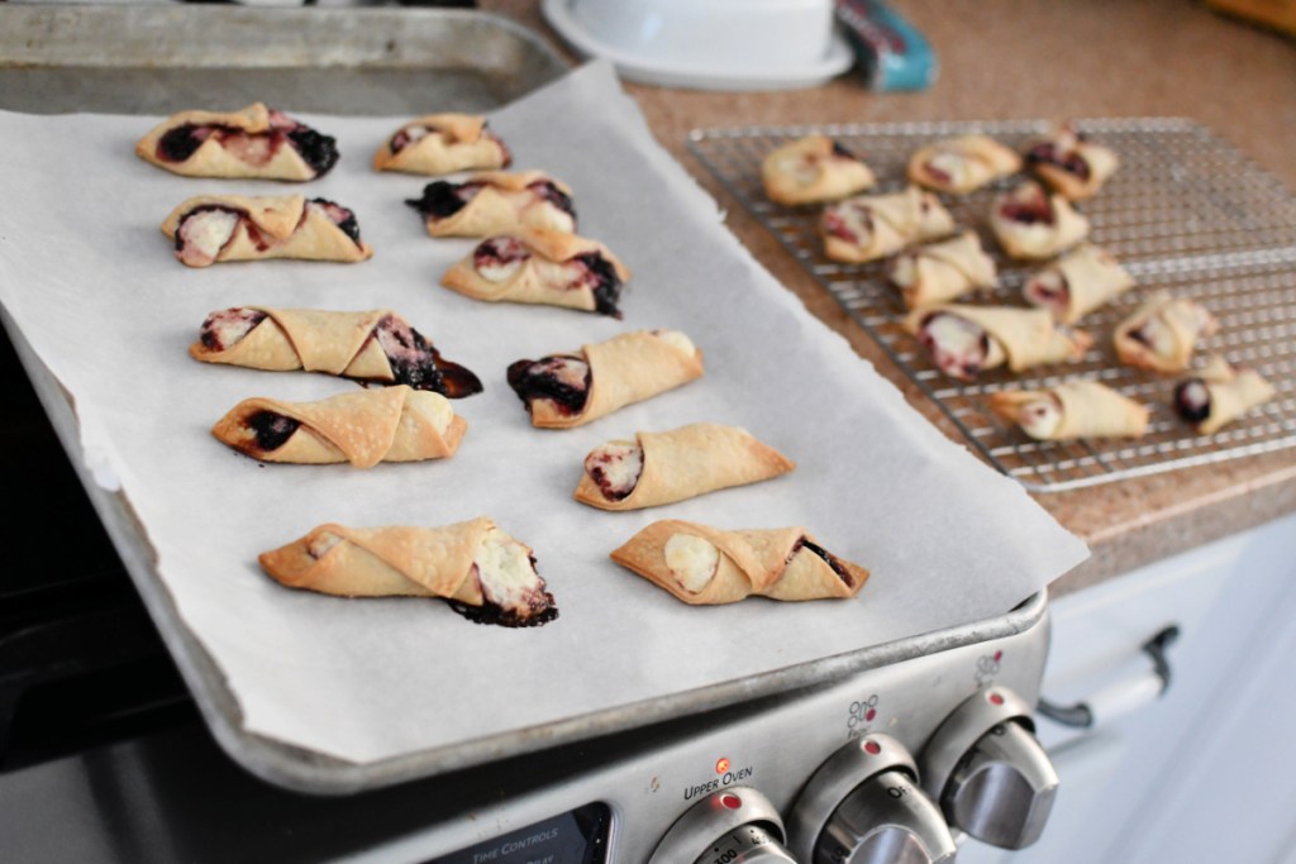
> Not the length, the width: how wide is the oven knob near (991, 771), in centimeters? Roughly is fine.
~5 centimeters
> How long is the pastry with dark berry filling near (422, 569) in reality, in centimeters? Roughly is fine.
~9 centimeters
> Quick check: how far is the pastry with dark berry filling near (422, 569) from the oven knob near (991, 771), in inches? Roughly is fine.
~8 inches
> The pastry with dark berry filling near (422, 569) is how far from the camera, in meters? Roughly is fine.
~0.58 meters
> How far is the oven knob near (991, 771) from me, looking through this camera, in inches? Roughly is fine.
~24 inches
